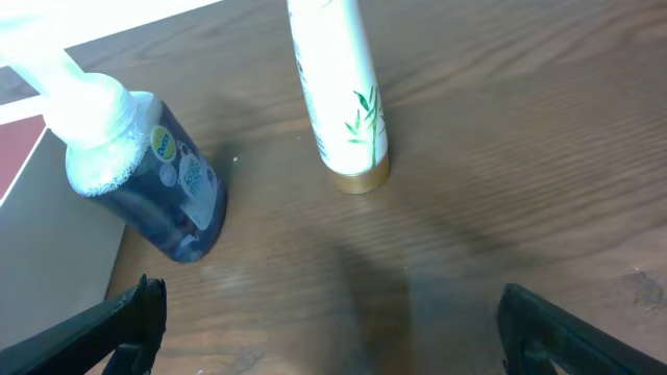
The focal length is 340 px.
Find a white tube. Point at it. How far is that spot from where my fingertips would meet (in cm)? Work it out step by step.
Where the fingertips would meet: pixel (329, 310), depth ~ 9.5 cm
White tube: pixel (339, 94), depth ~ 18.3 cm
Ahead = object depth - fingertip depth = 18.3 - 9.5 = 8.8 cm
Right of the fingertips ~ 0.5 cm
Down from the fingertips ~ -8.4 cm
Total distance = sqrt(ahead**2 + right**2 + down**2) = sqrt(8.8**2 + 0.5**2 + (-8.4)**2) = 12.2 cm
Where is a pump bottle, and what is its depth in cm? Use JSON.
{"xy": [146, 177], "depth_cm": 19.3}
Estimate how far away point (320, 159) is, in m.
0.282
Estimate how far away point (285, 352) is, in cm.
19.8
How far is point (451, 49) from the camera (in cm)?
33.1
